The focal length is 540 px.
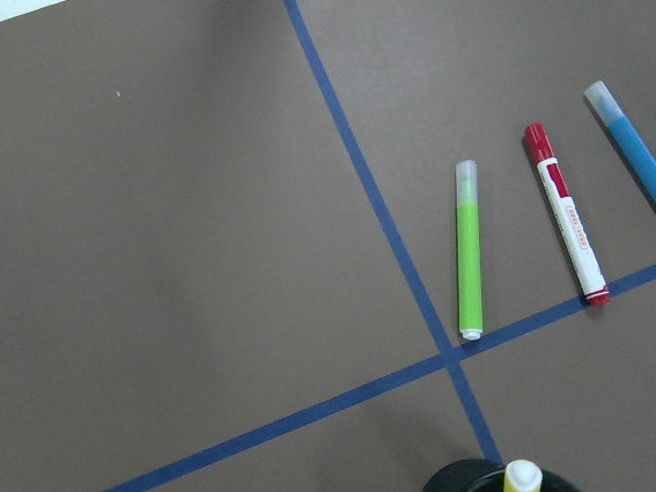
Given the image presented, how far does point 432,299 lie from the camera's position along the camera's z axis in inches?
15.24

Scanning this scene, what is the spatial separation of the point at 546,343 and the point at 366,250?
0.143m

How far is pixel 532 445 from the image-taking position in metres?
0.356

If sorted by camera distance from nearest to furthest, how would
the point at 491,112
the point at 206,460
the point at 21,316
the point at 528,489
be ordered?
the point at 528,489
the point at 206,460
the point at 21,316
the point at 491,112

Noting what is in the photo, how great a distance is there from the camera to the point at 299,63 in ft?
1.473

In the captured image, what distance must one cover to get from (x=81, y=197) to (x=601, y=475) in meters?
0.420

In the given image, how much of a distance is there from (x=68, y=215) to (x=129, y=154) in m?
0.065

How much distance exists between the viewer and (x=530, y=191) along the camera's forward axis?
0.410 meters

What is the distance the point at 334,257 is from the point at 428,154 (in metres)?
0.112

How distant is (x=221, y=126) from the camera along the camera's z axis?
17.05 inches

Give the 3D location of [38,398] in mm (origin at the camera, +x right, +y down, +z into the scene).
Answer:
(-199, 105, 374)

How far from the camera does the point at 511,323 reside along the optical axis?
0.380 m

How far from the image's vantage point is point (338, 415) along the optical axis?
36.5 centimetres

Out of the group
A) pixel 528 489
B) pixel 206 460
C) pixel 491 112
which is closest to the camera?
pixel 528 489

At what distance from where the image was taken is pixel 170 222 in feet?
1.345

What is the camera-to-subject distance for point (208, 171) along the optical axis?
42.2 cm

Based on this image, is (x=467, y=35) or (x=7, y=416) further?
(x=467, y=35)

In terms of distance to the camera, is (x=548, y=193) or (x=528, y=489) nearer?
(x=528, y=489)

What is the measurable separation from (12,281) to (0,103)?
155 millimetres

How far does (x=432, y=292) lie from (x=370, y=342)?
5.8cm

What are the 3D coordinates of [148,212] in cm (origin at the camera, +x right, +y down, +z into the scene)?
(-13.7, -2.6, 41.3)

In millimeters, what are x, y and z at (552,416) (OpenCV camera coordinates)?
(152, 115, 361)
